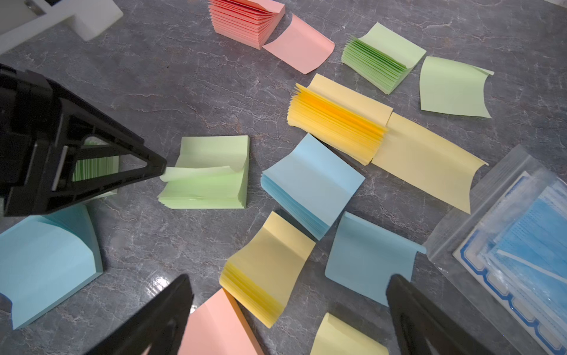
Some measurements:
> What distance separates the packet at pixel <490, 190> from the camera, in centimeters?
21.2 cm or so.
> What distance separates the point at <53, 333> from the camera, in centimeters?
18.9 cm or so.
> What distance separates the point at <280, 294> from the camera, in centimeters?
14.8 cm or so.
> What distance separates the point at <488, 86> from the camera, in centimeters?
26.3 cm or so.
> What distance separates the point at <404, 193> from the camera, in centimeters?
21.9 cm or so.
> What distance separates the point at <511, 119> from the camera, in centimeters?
24.6 cm or so.
